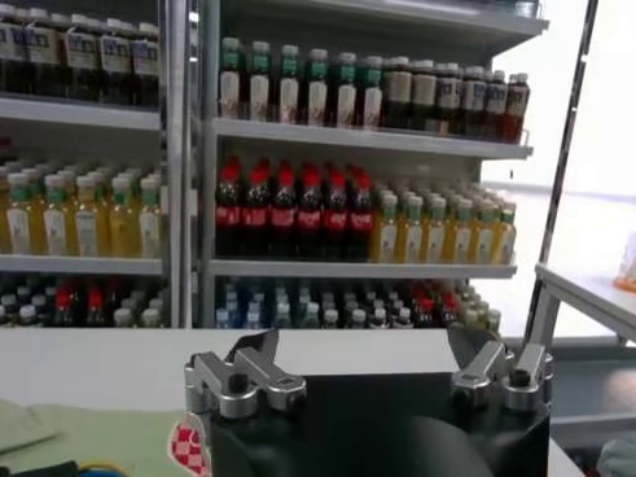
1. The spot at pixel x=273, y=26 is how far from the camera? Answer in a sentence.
Relative to the camera, the spot at pixel x=273, y=26 sits at a depth of 1.302 metres.
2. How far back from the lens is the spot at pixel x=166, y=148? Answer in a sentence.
In camera coordinates, the spot at pixel x=166, y=148 has a depth of 0.973 metres.
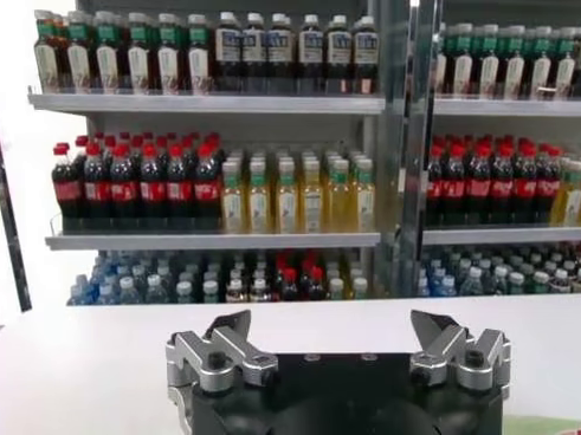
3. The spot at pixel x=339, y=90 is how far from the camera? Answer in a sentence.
Relative to the camera, the spot at pixel x=339, y=90 sits at a depth of 1.038 metres.
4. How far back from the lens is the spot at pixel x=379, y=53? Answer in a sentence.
In camera coordinates, the spot at pixel x=379, y=53 has a depth of 1.016 metres.
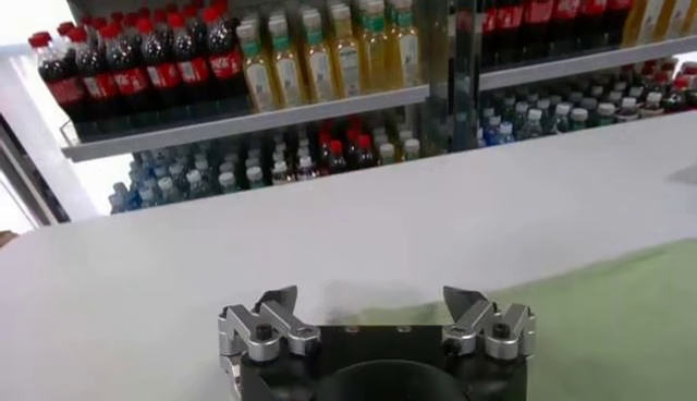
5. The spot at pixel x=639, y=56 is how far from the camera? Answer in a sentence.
Relative to the camera, the spot at pixel x=639, y=56 sits at a depth of 0.915 metres.
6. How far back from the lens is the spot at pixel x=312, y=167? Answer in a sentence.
In camera coordinates, the spot at pixel x=312, y=167 has a depth of 0.955 metres.
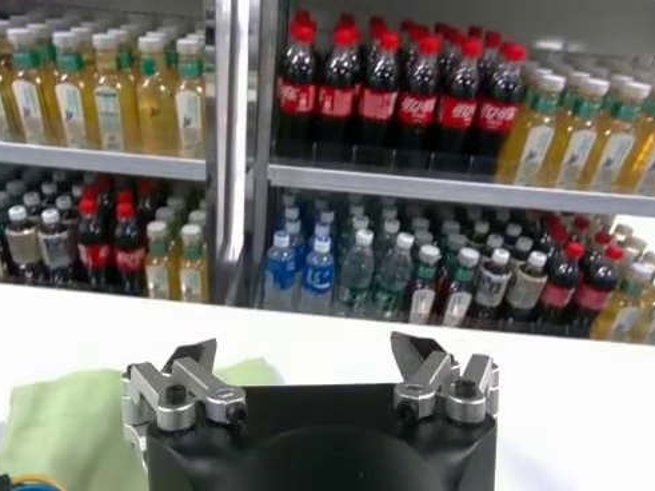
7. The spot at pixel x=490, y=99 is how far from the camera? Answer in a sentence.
Relative to the camera, the spot at pixel x=490, y=99 sits at a depth of 0.779 metres.
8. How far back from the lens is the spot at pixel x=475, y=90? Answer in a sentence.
In camera coordinates, the spot at pixel x=475, y=90 has a depth of 0.772 metres.
